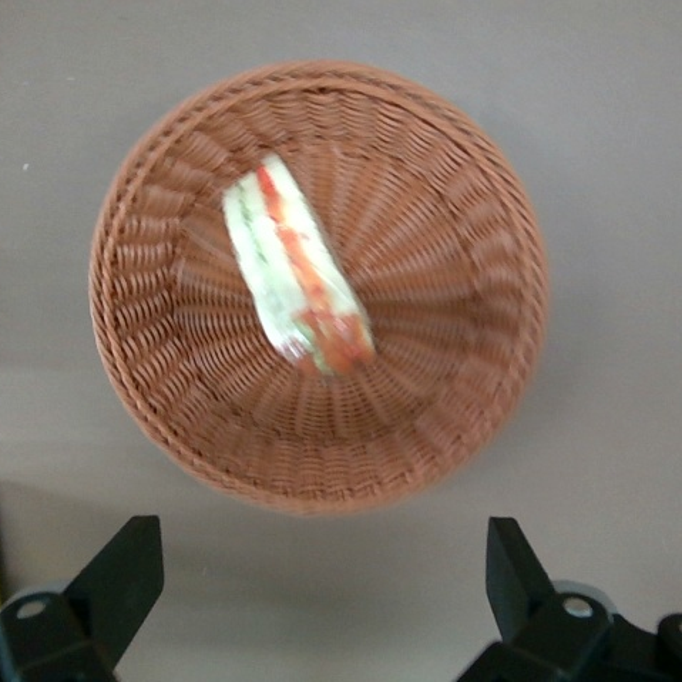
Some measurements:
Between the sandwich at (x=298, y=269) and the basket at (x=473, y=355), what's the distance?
157 mm
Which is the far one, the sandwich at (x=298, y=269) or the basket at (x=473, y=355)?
The basket, by depth.
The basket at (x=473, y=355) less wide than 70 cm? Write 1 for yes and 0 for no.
1
